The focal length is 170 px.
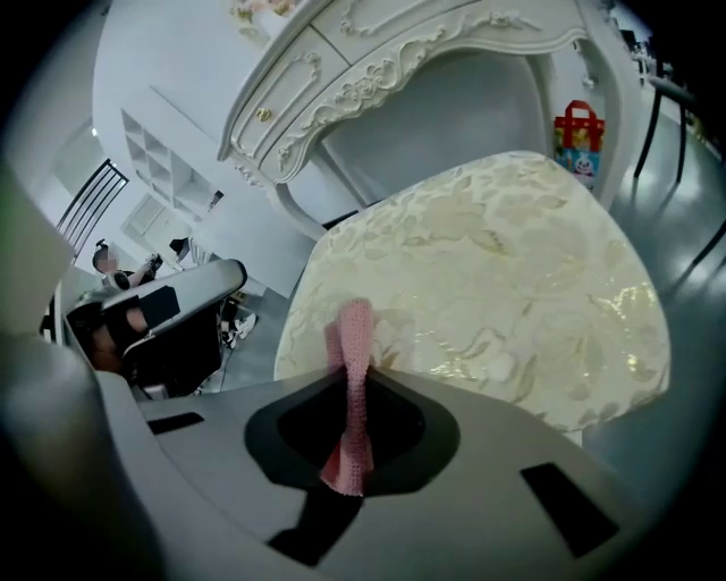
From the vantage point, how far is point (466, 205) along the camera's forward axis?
119mm

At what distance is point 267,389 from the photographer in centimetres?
6.5

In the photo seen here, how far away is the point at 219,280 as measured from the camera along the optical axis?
9.8 centimetres

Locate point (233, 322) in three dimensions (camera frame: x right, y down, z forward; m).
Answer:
(-1.206, 0.366, 1.388)

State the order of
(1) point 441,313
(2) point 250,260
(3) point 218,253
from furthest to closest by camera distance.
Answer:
1. (2) point 250,260
2. (3) point 218,253
3. (1) point 441,313

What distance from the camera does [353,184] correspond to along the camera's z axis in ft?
2.85

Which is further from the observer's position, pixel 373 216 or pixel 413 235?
pixel 373 216

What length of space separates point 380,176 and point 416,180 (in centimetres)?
18.2

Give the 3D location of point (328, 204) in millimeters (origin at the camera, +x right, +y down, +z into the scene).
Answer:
(-211, -519, 1054)

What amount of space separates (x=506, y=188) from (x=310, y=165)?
3.245 feet

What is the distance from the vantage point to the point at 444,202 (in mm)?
137

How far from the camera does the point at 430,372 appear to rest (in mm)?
81

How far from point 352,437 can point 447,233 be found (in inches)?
6.15

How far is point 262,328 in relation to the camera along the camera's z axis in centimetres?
125.2

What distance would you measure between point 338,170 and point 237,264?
0.84 meters

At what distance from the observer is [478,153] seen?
51.2 centimetres

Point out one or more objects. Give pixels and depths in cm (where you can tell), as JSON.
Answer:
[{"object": "small red bag", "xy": [579, 136]}, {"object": "pink cloth", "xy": [354, 386], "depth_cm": 9.2}]

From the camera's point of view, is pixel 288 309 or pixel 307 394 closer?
pixel 307 394
